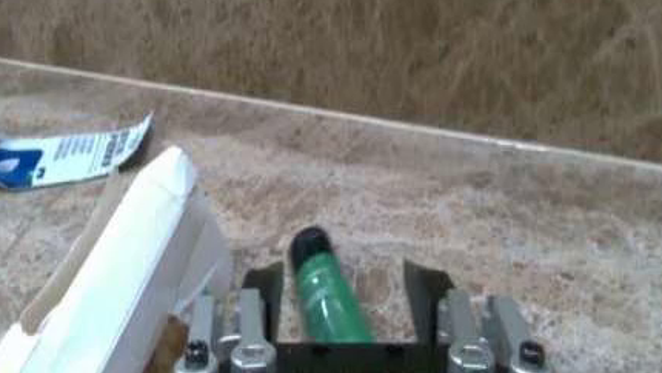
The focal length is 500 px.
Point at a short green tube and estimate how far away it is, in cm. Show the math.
Pixel: (327, 296)
Opposite edges: (299, 304), (347, 281)
Size in pixels = sqrt((347 - 299)^2 + (304 - 281)^2) = 53 px
Physical size: about 2.5 cm
Distance from the camera = focal length * physical size / size in pixels = 500 * 2.5 / 53 = 23.6 cm
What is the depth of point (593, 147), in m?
0.323
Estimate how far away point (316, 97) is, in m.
0.392
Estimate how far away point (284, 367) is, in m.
0.129
